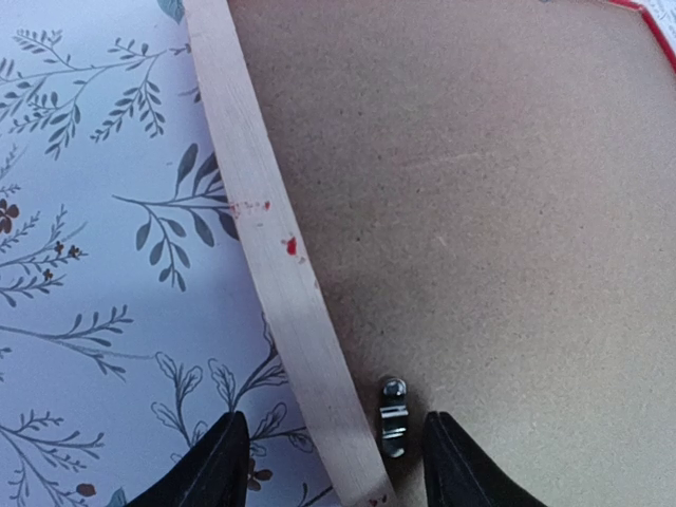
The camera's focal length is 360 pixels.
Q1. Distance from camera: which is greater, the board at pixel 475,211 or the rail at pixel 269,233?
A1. The board sits farther back.

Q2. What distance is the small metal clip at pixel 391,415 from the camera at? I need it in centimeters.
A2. It's roughly 9.8 centimeters from the lens.

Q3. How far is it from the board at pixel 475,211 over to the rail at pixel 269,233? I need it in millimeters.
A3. It comes to 69 millimeters.

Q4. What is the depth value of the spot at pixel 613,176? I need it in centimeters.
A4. The depth is 12.5 centimeters.

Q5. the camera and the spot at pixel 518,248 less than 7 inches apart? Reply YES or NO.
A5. YES

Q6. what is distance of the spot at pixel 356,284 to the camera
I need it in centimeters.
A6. Roughly 10.6 centimeters.

